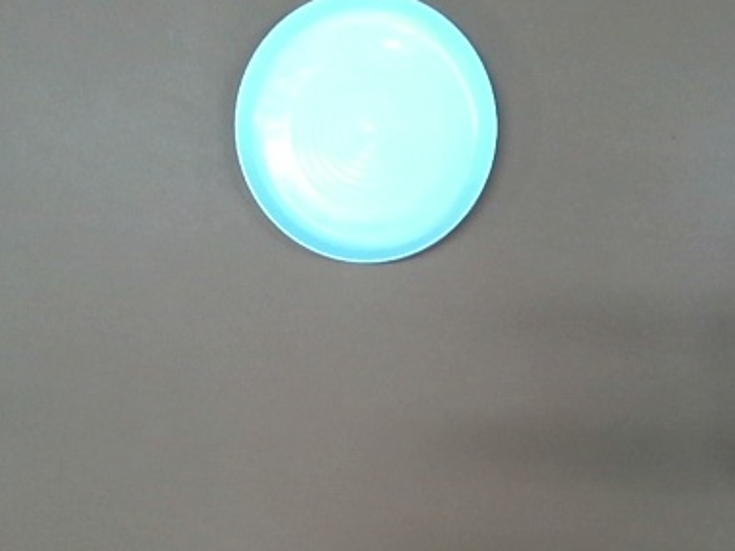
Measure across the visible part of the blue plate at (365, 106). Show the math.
Real size ≈ 18.5 cm
Edge pixels: (236, 125), (496, 125)
Apparent size = 496 − 236 = 260 px
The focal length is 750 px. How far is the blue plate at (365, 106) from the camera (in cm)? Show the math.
Distance from the camera = focal length × real size ÷ apparent size = 750 × 18.5 ÷ 260 = 53.4 cm
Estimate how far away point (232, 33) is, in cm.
53.0
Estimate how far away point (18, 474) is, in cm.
60.4
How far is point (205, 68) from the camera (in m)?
0.536
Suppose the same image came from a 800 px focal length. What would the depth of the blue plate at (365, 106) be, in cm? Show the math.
Distance from the camera = focal length × real size ÷ apparent size = 800 × 18.5 ÷ 260 = 56.9 cm
